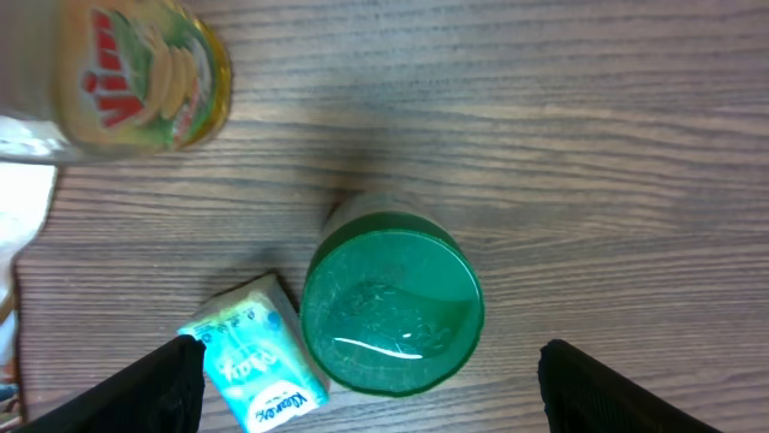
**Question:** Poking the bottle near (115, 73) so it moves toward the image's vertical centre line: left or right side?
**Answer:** left

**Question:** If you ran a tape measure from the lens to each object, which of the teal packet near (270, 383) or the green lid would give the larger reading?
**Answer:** the teal packet

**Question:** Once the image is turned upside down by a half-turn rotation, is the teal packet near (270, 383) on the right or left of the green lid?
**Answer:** right

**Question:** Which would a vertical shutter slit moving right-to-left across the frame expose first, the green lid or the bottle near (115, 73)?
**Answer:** the green lid

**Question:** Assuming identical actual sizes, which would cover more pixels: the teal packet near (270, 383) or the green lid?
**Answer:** the green lid

